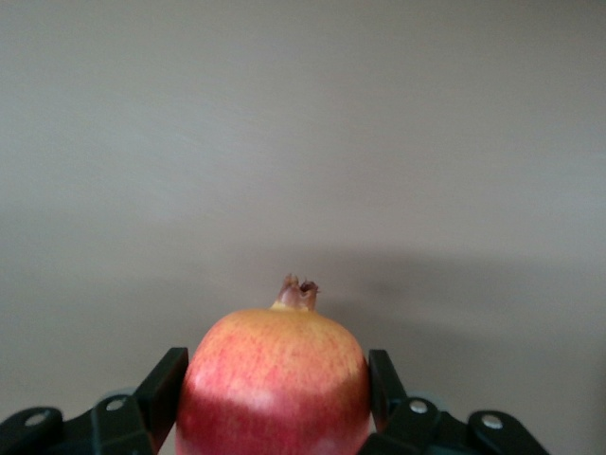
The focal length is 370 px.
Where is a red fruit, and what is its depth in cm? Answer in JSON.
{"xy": [276, 379], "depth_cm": 11.7}
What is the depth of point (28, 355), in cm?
26.6
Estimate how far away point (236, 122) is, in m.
0.253
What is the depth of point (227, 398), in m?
0.116
